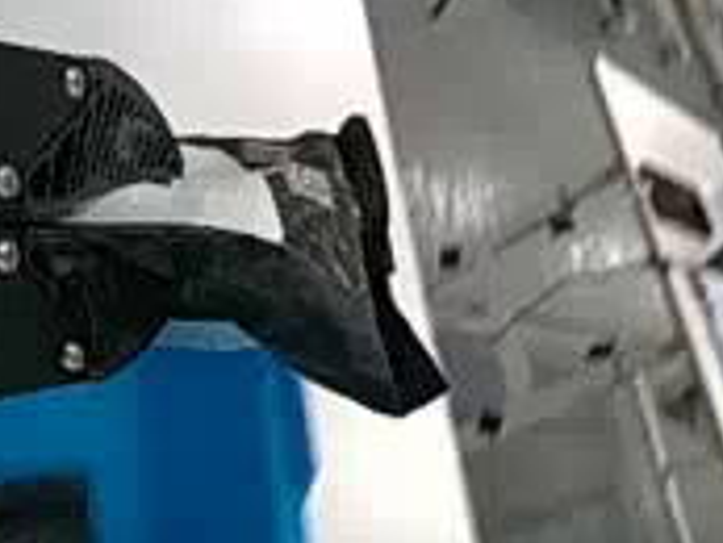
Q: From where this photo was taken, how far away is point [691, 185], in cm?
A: about 120.9 centimeters
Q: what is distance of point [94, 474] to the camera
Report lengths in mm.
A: about 367 millimeters
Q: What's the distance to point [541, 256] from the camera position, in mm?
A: about 2349 millimeters
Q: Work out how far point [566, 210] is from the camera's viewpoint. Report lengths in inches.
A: about 50.8 inches
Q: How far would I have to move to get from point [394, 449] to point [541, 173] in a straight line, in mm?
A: about 2164 millimeters
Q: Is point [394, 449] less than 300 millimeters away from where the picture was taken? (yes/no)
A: no
